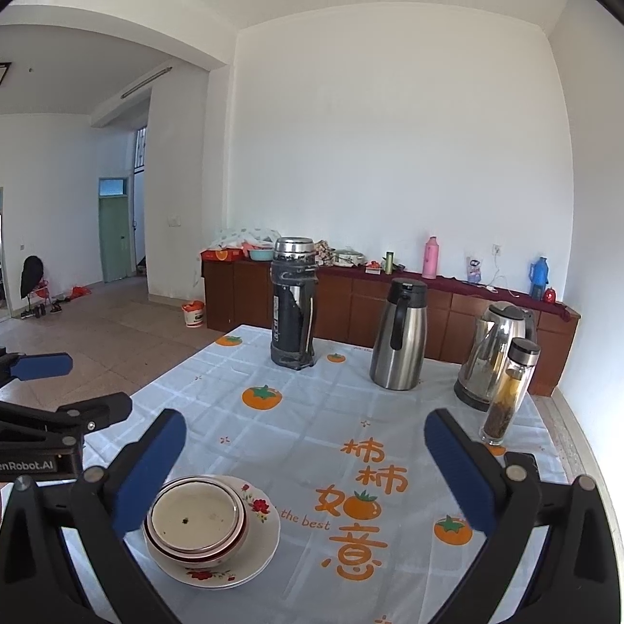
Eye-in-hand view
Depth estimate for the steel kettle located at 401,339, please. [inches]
24.2
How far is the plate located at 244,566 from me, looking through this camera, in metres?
0.252
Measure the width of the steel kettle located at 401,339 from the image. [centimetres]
11.7
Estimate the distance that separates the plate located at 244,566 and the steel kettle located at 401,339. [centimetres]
52.3
